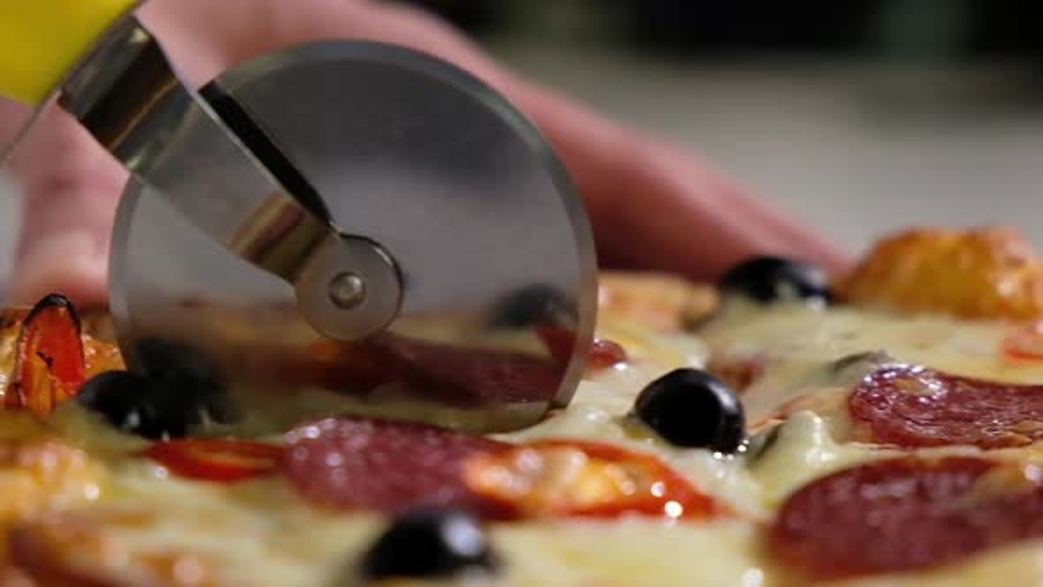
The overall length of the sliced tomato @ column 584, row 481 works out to 3 cm.
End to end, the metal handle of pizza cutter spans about 5 cm.
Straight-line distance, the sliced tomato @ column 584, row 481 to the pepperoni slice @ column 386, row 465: 3 cm.
